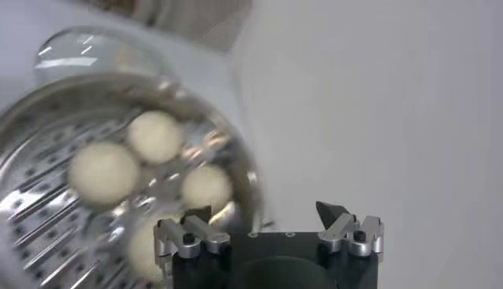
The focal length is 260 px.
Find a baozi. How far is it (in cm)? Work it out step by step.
Position in the image: (104, 172)
Edges: (85, 148), (122, 198)
Apparent size = sqrt((122 - 85)**2 + (198 - 148)**2) = 62 px
True size ~ 7.4 cm
Depth = focal length * true size / apparent size = 260 * 7.4 / 62 = 31.0 cm
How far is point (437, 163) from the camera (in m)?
0.397
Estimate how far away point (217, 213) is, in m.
0.376
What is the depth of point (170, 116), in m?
0.397
